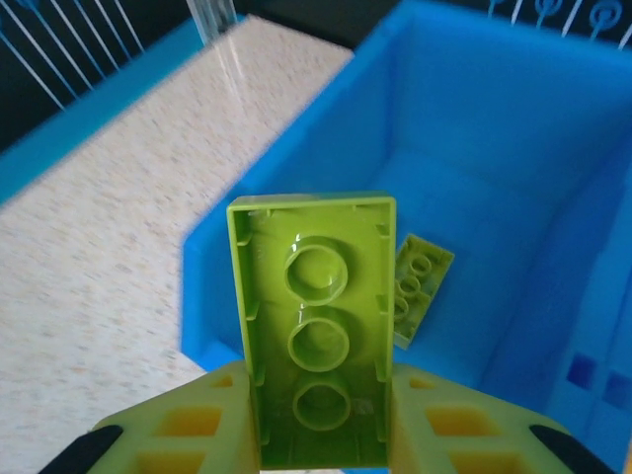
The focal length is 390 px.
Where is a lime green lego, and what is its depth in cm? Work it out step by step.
Position in the image: (314, 256)
Opposite edges: (242, 331), (392, 331)
Apparent span = 392 - 242 = 150 px
Physical span ≈ 3.2 cm
Distance from the camera = focal length · physical span / apparent span = 390 · 3.2 / 150 = 8.3 cm
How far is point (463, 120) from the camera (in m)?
0.263
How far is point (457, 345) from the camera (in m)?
0.232
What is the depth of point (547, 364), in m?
0.137
